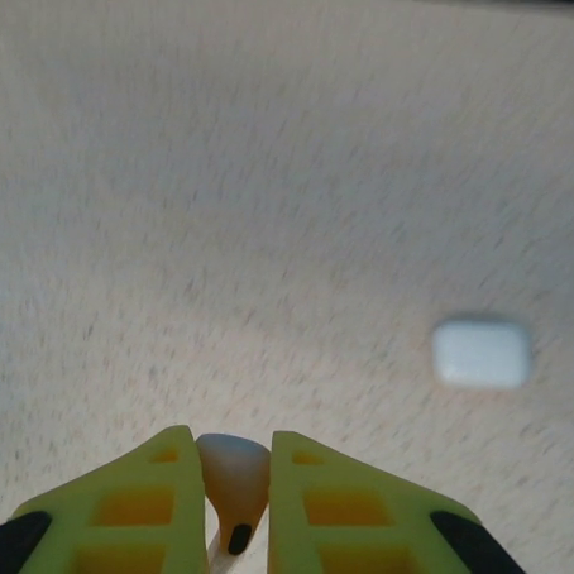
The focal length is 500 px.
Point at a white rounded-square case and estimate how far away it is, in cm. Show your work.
Position in the image: (479, 353)
Edges: (433, 351), (532, 351)
Size in the image = 532 − 433 = 99 px
Actual size ≈ 6.3 cm
Distance = focal length × actual size ÷ size in the image = 500 × 6.3 ÷ 99 = 31.8 cm
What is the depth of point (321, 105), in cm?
44.3
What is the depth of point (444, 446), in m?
0.320
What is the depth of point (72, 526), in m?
0.061
